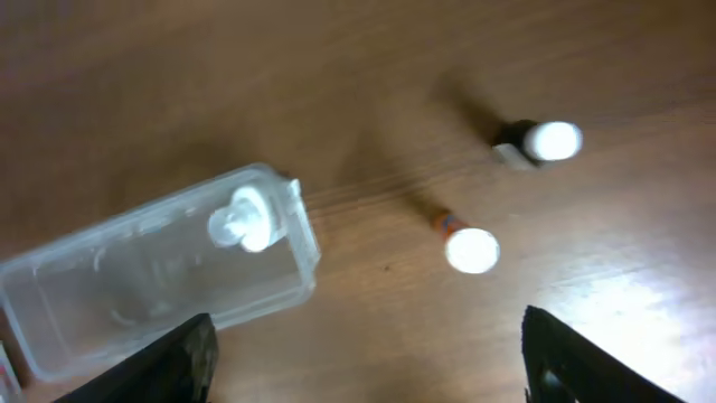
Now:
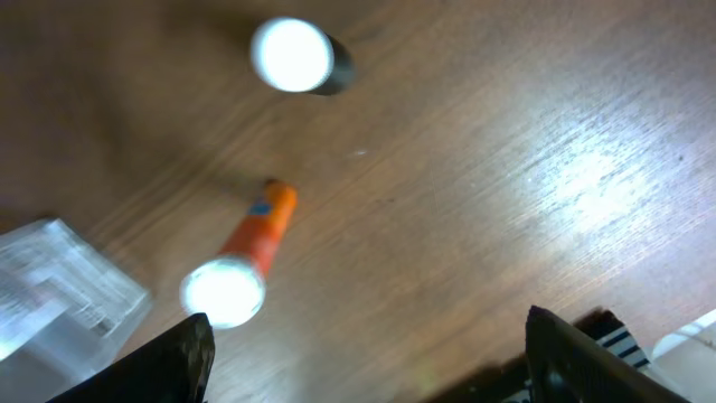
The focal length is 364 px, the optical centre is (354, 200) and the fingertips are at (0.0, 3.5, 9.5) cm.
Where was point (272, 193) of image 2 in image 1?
[444, 219]
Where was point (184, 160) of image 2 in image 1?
[397, 175]
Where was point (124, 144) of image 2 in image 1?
[367, 153]
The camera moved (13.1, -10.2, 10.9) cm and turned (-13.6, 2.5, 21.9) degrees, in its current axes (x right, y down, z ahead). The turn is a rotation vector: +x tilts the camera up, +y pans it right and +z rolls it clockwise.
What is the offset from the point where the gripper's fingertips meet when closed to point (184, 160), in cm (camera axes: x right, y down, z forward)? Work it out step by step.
Match in image 1: (397, 175)
Lens distortion: small
Corrected for the turn = (397, 175) rotated by (13.6, -2.5, -21.9) degrees = (353, 75)
Disparity in x = 353 − 184 = 169 px
Pixels from centre = 353 − 354 = -1 px
Depth = (focal length × move right − pixels from centre × move ahead) ÷ disparity = (364 × 13.1 − (-1) × 10.9) ÷ 169 = (4768.4 − (-10.9)) ÷ 169 = 4779.3 ÷ 169 = 28.3 cm
Right of the camera ≈ -13.4 cm
Down from the camera ≈ -3.1 cm
Offset = (right, down, depth) − fingertips = (-13.4, -3.1, 28.3) − (0.0, 3.5, 9.5) = (-13.4, -6.6, 18.8) cm
Would the fingertips close on that exact spot? no
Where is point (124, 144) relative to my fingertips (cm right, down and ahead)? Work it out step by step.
Match in image 1: (367, 153)
Lens distortion: small
Corrected for the turn = (367, 153) rotated by (13.6, -2.5, -21.9) degrees = (315, 64)
Disparity in x = 315 − 124 = 191 px
Pixels from centre = 315 − 354 = -39 px
Depth = (focal length × move right − pixels from centre × move ahead) ÷ disparity = (364 × 13.1 − (-39) × 10.9) ÷ 191 = (4768.4 − (-425.1)) ÷ 191 = 5193.5 ÷ 191 = 27.2 cm
Right of the camera ≈ -17.4 cm
Down from the camera ≈ -4.2 cm
Offset = (right, down, depth) − fingertips = (-17.4, -4.2, 27.2) − (0.0, 3.5, 9.5) = (-17.4, -7.7, 17.7) cm
Would the fingertips close on that exact spot? no
